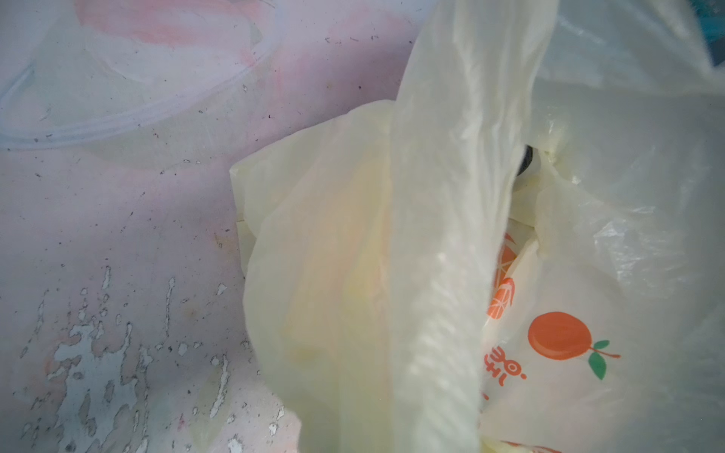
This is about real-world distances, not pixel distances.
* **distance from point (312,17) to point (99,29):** 7.8 inches
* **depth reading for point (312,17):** 11.1 inches
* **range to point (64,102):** 8.4 inches
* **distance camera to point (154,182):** 8.4 inches
